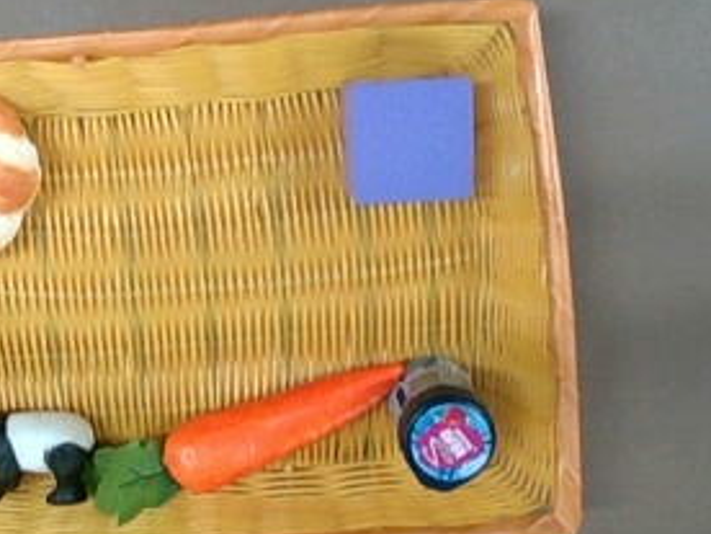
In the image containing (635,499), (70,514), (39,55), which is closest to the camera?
(39,55)

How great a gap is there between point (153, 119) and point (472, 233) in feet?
0.622

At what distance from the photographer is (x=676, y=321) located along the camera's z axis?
59.5 cm

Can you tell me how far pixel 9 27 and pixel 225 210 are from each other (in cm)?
15.9

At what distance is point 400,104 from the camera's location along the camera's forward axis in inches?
19.64

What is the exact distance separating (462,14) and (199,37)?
0.131 m

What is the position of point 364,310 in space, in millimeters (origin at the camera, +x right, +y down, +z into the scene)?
(4, 25, 574)

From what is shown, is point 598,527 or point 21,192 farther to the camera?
point 598,527

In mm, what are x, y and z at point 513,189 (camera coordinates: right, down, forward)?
(81, -40, 530)

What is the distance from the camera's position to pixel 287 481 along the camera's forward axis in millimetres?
575

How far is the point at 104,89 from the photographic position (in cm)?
52.8

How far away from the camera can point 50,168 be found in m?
0.555

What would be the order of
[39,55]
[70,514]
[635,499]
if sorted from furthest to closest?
[635,499]
[70,514]
[39,55]

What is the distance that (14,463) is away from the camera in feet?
1.792

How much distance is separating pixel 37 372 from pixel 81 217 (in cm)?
9.5

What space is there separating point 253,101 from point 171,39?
0.239 ft

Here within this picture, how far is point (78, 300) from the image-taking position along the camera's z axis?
1.856ft

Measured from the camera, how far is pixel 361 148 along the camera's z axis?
501 mm

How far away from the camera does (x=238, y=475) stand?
0.557 m

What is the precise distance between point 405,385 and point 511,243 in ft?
0.314

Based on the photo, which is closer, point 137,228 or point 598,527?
point 137,228

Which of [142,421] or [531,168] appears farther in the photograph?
[142,421]

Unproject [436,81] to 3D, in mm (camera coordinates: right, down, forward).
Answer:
(39, -92, 499)
